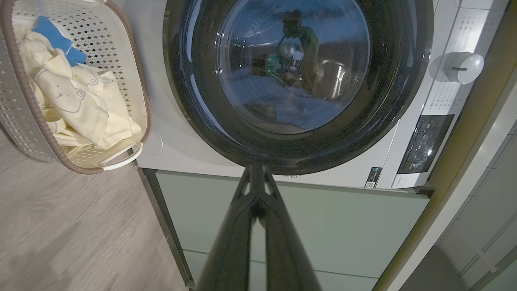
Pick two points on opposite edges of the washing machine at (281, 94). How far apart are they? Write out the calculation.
True span: about 70.1 cm
Opposite edges: (150, 94), (468, 94)
Span in pixels = 468 - 150 = 318 px
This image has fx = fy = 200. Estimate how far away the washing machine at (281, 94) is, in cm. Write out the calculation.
Depth = focal length * true span / span in pixels = 200 * 70.1 / 318 = 44.1 cm
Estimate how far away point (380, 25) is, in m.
0.326
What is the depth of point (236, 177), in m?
0.569
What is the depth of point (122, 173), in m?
0.593
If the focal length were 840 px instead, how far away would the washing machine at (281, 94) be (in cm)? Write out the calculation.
Depth = focal length * true span / span in pixels = 840 * 70.1 / 318 = 185.2 cm
